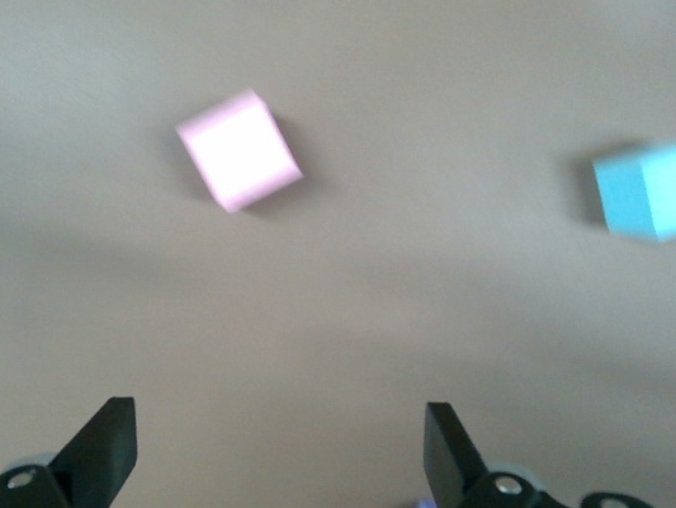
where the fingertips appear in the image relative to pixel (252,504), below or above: above
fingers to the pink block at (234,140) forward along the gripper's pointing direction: 0.185 meters
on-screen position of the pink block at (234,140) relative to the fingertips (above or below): above
